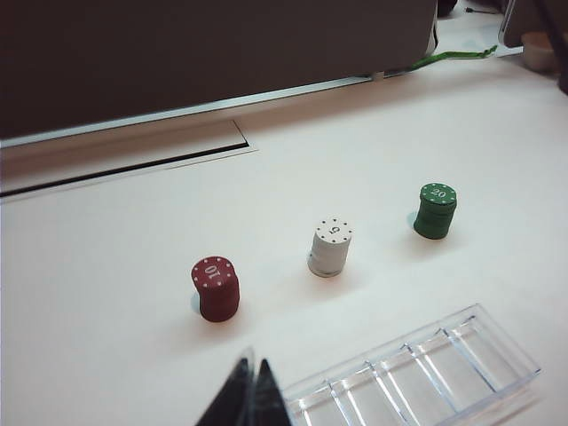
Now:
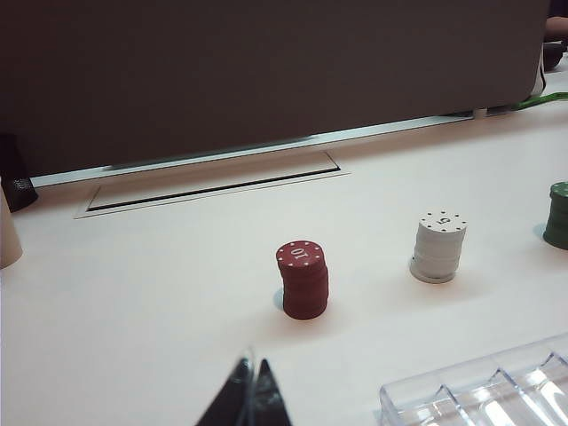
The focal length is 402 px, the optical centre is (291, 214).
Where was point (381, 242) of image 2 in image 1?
[285, 235]
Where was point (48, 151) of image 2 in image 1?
out of view
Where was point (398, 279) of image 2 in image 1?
[298, 274]
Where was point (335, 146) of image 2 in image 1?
[243, 112]
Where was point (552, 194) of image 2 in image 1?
[421, 196]
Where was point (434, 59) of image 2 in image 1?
[338, 25]
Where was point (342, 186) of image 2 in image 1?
[249, 168]
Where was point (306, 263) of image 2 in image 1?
[219, 282]
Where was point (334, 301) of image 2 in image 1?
[244, 301]
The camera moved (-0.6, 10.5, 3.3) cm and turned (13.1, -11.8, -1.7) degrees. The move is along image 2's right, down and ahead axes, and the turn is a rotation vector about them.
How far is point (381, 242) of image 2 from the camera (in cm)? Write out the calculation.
Match in image 1: (285, 235)
Lens distortion: small
Without the rotation = (285, 235) rotated by (-13.1, 11.8, 1.7) degrees = (368, 333)
Shift in y = 333 - 242 = 91 px
Pixels from centre = 333 - 214 = 119 px
Depth = (focal length · move down - pixels from centre · move ahead) / shift = (402 · 10.5 - 119 · 3.3) / 91 = (4221 - 392.7) / 91 = 3828.3 / 91 = 42.1 cm
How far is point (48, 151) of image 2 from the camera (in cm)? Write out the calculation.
Match in image 1: out of view, so can't triangulate
Depth by eye ≈ 62.8 cm
